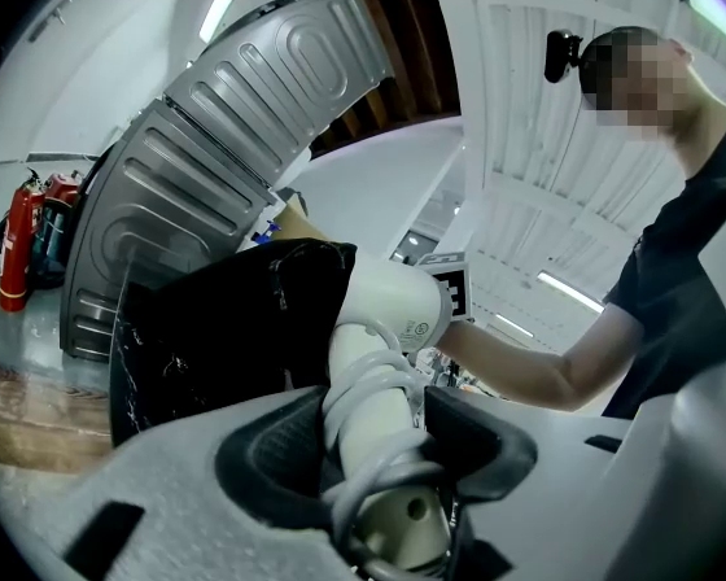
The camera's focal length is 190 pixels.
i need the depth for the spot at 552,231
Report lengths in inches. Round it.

67 in

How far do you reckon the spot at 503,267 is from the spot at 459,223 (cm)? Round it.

188 cm

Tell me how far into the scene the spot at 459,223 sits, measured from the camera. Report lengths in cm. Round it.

202 cm

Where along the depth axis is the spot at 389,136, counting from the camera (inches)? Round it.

66 in

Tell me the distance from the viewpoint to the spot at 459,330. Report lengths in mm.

220 mm

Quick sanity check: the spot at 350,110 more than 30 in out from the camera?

yes

